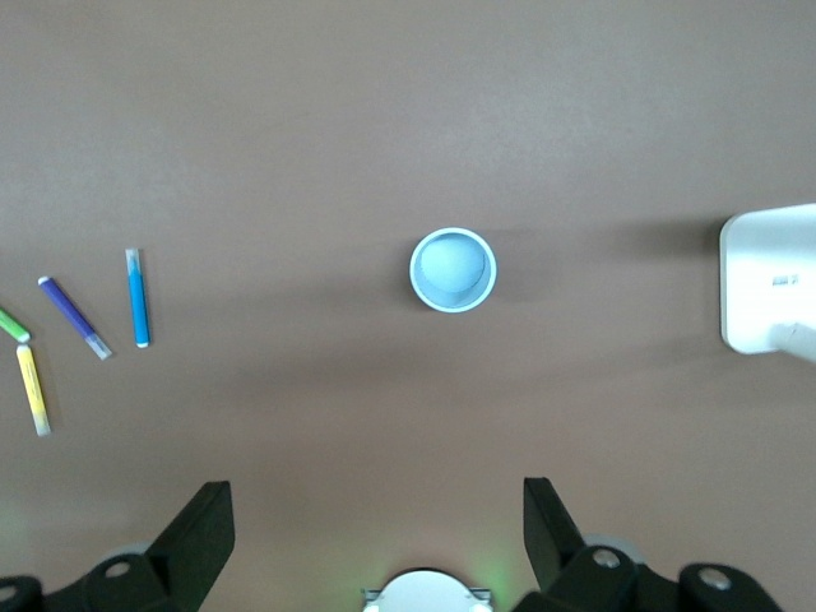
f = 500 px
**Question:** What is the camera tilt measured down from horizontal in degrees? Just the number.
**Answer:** 76

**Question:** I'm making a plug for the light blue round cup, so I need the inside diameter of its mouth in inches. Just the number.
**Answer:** 3

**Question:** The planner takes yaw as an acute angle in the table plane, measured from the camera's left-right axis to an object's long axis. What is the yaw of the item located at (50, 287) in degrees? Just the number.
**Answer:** 55

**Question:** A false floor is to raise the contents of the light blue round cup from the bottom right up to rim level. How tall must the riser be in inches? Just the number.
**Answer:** 4

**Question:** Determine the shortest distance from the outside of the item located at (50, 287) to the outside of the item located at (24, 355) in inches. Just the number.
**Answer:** 3

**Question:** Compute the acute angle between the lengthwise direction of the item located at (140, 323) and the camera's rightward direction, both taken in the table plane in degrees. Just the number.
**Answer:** 89

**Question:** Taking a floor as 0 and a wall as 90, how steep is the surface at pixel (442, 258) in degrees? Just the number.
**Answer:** 4

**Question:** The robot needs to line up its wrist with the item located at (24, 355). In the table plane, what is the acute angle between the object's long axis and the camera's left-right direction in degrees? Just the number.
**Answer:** 88

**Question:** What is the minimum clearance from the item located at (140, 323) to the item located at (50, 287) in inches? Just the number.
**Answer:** 2

